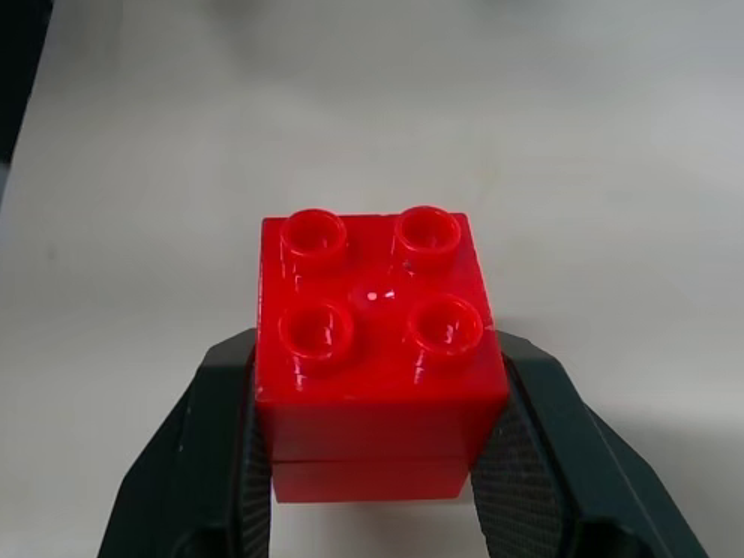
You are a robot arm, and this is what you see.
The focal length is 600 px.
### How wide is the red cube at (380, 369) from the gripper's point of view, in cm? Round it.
3cm

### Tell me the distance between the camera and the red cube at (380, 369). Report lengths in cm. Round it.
7cm

